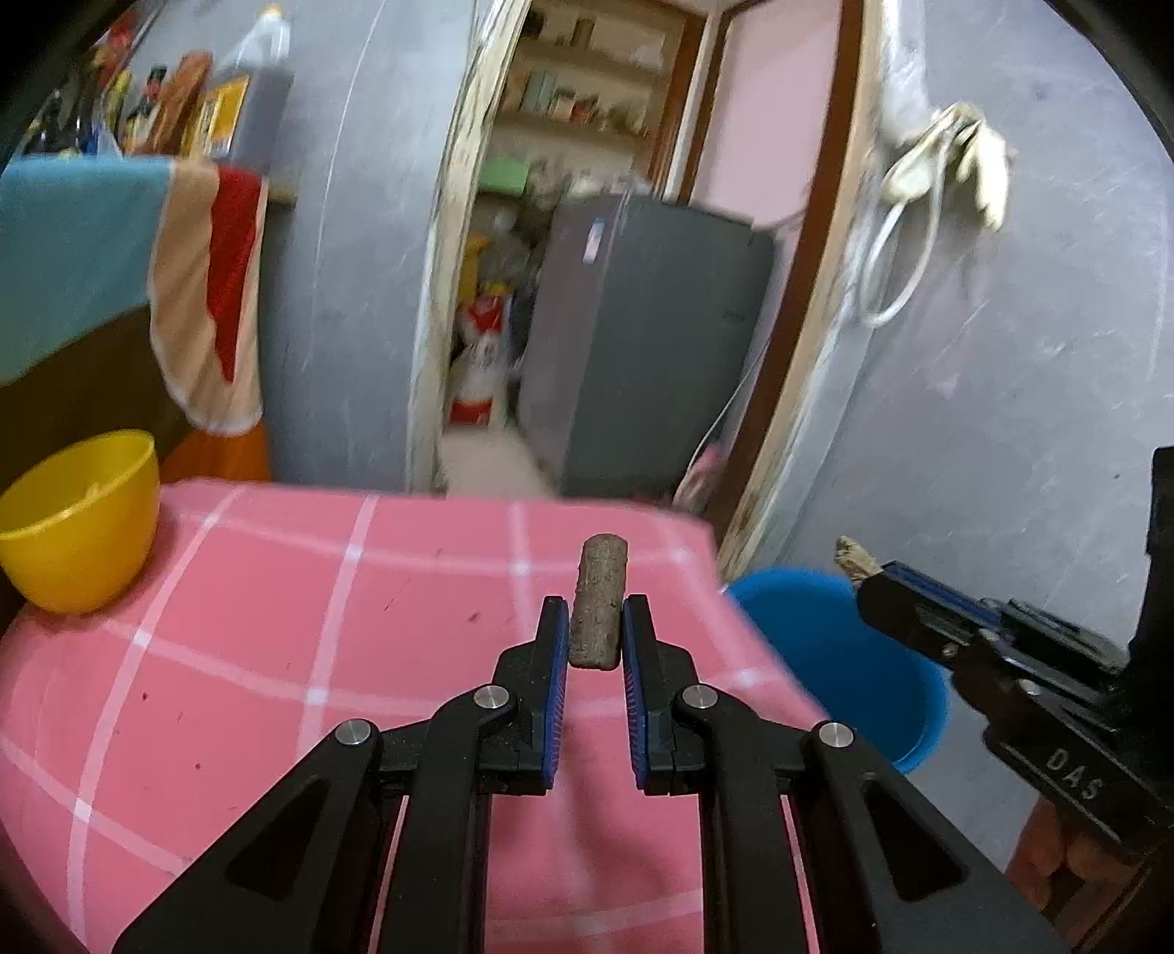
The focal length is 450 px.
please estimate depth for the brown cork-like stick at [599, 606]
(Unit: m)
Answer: 0.11
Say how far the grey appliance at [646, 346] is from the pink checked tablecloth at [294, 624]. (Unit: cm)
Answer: 104
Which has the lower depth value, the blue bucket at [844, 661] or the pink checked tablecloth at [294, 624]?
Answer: pink checked tablecloth
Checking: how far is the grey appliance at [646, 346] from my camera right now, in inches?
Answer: 42
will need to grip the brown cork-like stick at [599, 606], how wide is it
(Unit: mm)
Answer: 13
